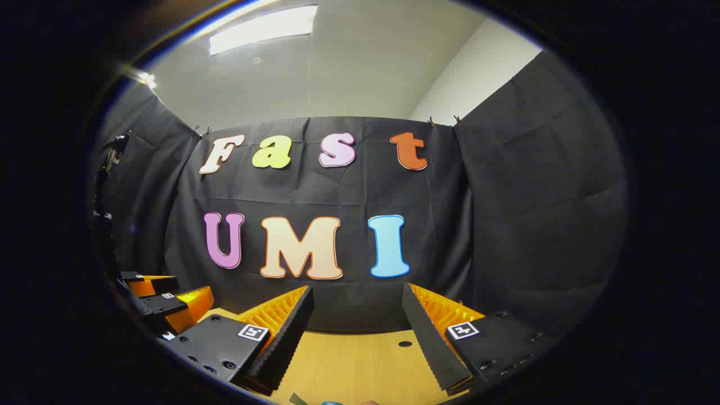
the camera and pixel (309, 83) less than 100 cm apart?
No.
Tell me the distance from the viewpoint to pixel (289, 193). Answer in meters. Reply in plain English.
The z-distance from the camera to pixel (289, 193) is 0.833 m.
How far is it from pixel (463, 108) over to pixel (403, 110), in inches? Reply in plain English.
The straight-line distance between pixel (463, 108) and pixel (403, 110) is 53.7 in.
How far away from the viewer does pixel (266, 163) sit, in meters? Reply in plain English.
The range from the camera to pixel (266, 163) is 0.873 m.
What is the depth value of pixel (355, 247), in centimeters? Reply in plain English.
From the viewpoint of this photo, pixel (355, 247) is 78.0 cm away.
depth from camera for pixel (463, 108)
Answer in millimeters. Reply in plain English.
The camera sees pixel (463, 108) at a depth of 1141 mm.
